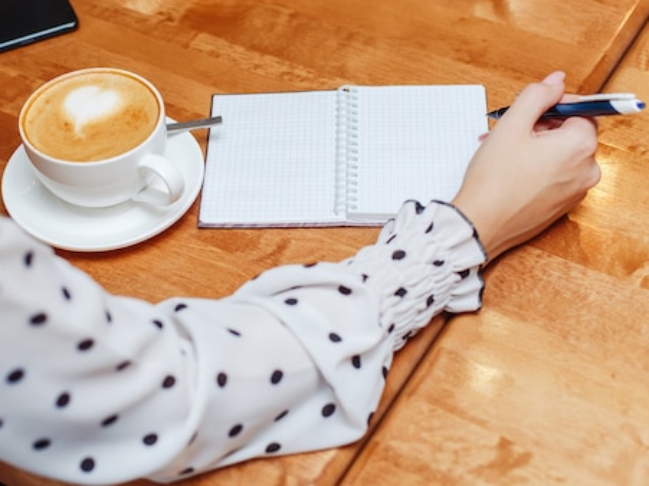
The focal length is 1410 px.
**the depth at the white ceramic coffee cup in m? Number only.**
0.964

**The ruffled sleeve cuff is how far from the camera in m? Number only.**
0.919

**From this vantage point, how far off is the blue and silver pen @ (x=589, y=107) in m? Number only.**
0.971

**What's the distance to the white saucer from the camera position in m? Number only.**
1.002

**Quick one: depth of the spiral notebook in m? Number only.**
1.031

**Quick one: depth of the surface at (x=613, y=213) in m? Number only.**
0.983

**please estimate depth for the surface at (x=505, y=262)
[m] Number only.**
0.962

